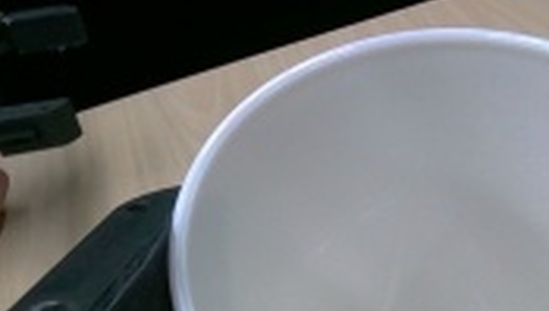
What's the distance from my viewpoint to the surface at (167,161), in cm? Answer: 48 centimetres.
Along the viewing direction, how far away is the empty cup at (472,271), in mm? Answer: 121 millimetres.
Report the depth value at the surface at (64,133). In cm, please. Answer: 36 centimetres.
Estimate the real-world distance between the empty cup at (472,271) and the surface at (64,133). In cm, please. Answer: 28 centimetres.
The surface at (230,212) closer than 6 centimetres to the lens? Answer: No.
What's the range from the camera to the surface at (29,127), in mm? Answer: 358 millimetres.
